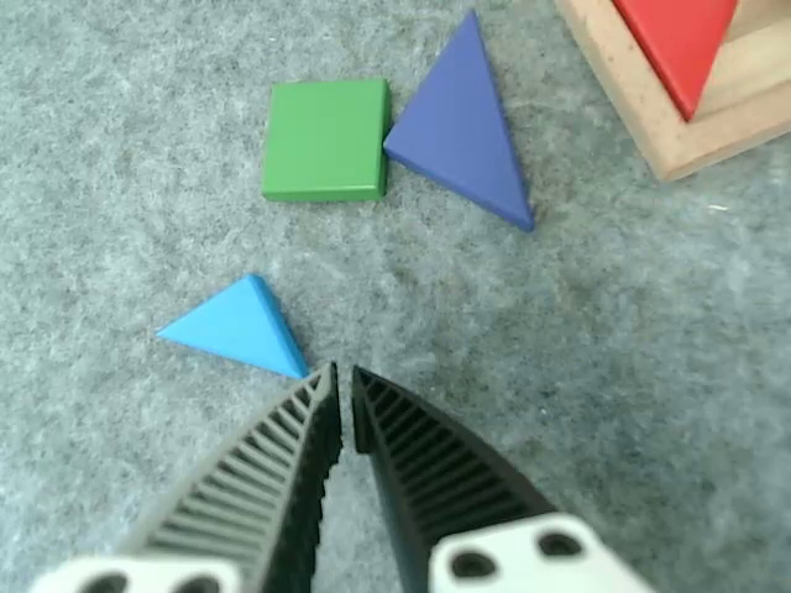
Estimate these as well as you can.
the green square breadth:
35 mm.
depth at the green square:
161 mm.
